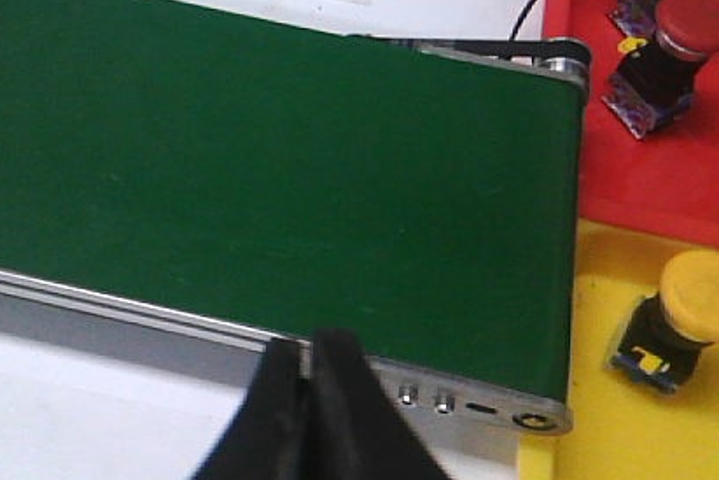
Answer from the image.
Prompt: Which side edge of the image, left or right, would the red tray seen at (669, 183) reach first if pushed sideways along the shortest route out?
Response: Right

Prompt: To line up the gripper with the yellow button seen at (712, 300), which way, left or right, should the yellow button seen at (712, 300) be moved in the camera's view?
Response: Left

Prompt: Cutting a strip off one side of this photo to lose the yellow button seen at (712, 300) but keep the green conveyor belt seen at (287, 179), which side should I cut, left or right?
Response: Right

